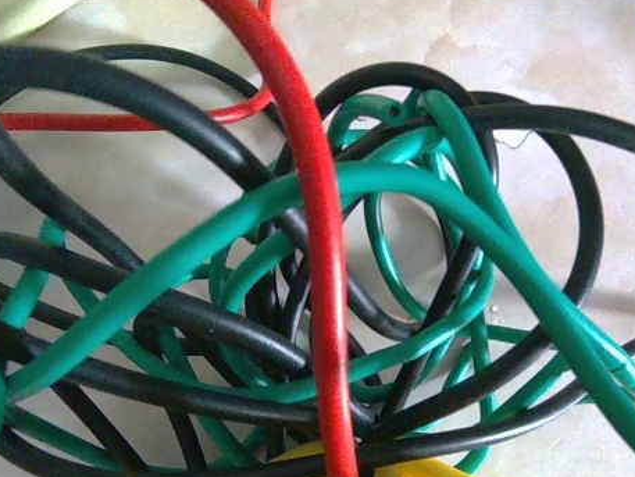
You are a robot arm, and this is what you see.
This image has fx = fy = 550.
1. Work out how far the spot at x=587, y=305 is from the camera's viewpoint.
11.6 centimeters
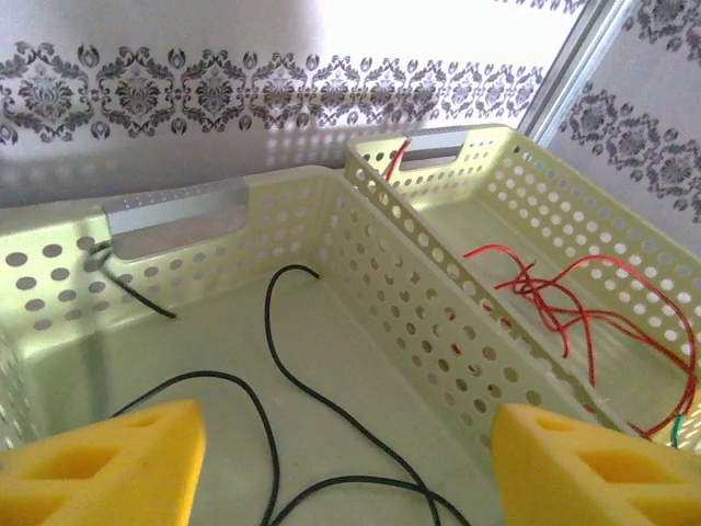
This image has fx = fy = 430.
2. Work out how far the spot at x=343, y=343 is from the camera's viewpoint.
29.1 centimeters
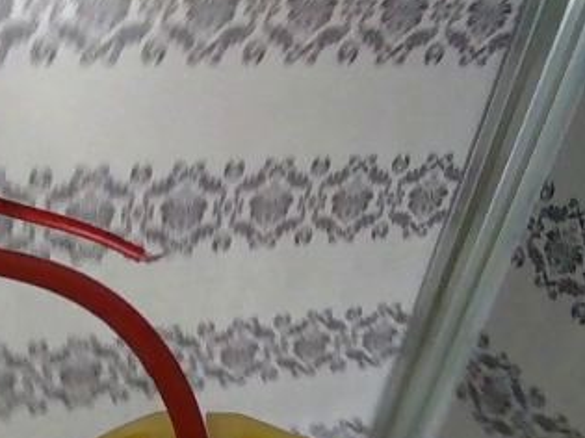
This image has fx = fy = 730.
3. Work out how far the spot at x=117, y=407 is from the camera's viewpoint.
53.6 centimeters
